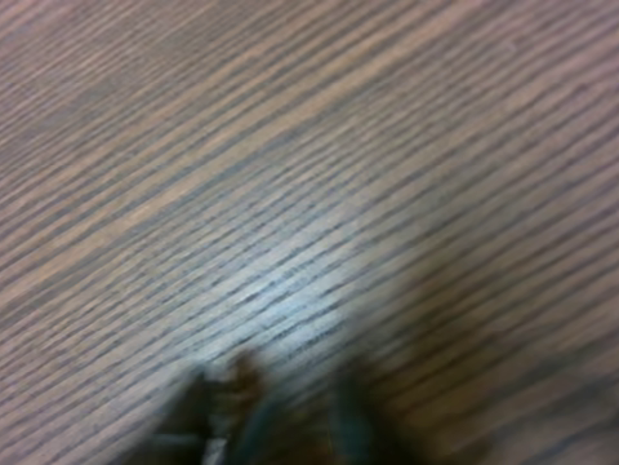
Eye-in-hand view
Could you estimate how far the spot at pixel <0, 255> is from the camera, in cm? Roughly 12.6cm.
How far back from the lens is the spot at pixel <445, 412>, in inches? Roughly 4.0in.
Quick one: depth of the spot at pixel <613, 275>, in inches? Roughly 4.0in.
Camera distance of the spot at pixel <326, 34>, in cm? Roughly 12.5cm.
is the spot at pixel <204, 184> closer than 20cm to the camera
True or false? True.
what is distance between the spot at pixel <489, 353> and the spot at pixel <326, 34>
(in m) Roughly 0.098m.
